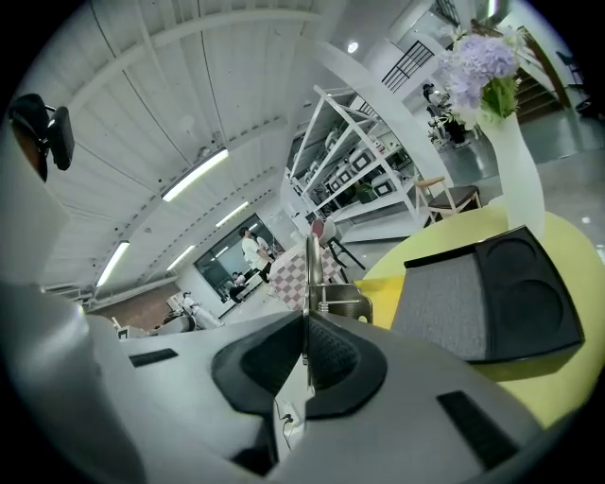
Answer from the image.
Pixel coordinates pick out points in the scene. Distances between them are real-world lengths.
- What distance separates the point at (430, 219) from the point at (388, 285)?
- 5.7 ft
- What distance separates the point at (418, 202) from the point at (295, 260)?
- 4.9 ft
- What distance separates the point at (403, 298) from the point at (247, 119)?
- 10.2 ft
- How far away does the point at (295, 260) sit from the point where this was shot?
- The depth is 5.0 ft.
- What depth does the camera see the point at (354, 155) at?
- Its depth is about 5.3 ft.
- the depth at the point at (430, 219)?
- 4.7 ft from the camera.
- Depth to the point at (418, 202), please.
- Maybe 4.3 ft.
